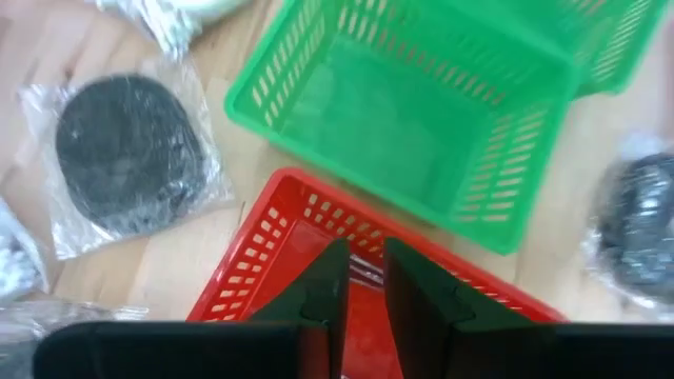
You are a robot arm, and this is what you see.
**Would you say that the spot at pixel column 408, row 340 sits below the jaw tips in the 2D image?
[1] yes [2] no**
[1]

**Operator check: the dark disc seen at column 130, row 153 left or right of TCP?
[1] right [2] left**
[2]

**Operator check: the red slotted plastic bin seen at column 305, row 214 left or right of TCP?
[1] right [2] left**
[2]

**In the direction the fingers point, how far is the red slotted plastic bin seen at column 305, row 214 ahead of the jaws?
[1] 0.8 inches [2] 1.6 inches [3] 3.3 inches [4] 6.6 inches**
[3]

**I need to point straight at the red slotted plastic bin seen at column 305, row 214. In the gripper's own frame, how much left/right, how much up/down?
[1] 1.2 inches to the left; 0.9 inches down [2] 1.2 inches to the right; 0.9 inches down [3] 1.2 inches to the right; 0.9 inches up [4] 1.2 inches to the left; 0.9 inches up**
[1]

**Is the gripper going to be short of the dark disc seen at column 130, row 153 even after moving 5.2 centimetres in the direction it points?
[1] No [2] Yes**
[2]

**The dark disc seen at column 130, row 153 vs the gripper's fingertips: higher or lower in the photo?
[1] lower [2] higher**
[2]

